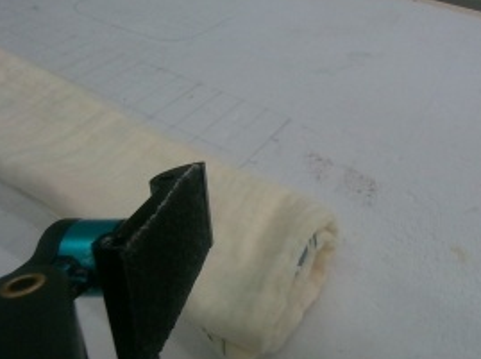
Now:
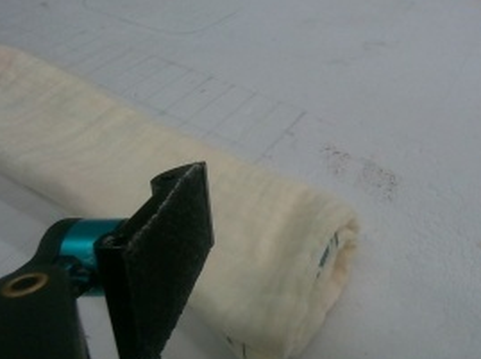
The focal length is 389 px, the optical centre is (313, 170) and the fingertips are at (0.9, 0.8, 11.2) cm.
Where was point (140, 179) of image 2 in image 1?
[126, 182]
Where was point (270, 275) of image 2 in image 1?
[251, 275]
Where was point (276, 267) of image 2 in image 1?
[257, 266]
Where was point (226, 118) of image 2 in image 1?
[213, 124]
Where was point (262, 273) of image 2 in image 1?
[244, 272]
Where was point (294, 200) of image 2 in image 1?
[276, 204]
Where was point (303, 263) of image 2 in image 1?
[282, 263]
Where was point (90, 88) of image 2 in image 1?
[79, 92]
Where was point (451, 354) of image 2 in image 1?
[422, 352]
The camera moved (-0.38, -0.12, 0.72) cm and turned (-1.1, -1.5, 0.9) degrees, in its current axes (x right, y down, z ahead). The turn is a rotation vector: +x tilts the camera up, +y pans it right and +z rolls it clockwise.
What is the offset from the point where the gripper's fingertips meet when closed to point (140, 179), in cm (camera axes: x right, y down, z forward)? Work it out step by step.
In image 1: (126, 182)
Lens distortion: small
With the camera's turn undone = (126, 182) rotated by (1.1, 1.5, -0.9) degrees = (139, 177)
Shift in y = 177 - 179 = -2 px, too small to triangulate
Depth ≈ 17.7 cm
Right of the camera = (x - centre x) * depth / focal length = (140 - 313) * 17.7 / 389 = -7.9 cm
Down from the camera = (y - centre y) * depth / focal length = (179 - 170) * 17.7 / 389 = 0.4 cm
From the fingertips = (right, down, depth) - fingertips = (-7.9, 0.4, 17.7) - (0.9, 0.8, 11.2) = (-8.8, -0.4, 6.5) cm
Would closing now pinch that exact spot? no
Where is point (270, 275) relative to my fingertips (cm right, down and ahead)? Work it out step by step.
In image 1: (251, 275)
Lens distortion: small
With the camera's turn undone = (251, 275) rotated by (1.1, 1.5, -0.9) degrees = (263, 268)
Shift in x = 263 - 270 = -7 px, too small to triangulate
Depth ≈ 14.3 cm
Right of the camera = (x - centre x) * depth / focal length = (270 - 313) * 14.3 / 389 = -1.6 cm
Down from the camera = (y - centre y) * depth / focal length = (275 - 170) * 14.3 / 389 = 3.9 cm
From the fingertips = (right, down, depth) - fingertips = (-1.6, 3.9, 14.3) - (0.9, 0.8, 11.2) = (-2.5, 3.1, 3.1) cm
Would closing now pinch that exact spot? no
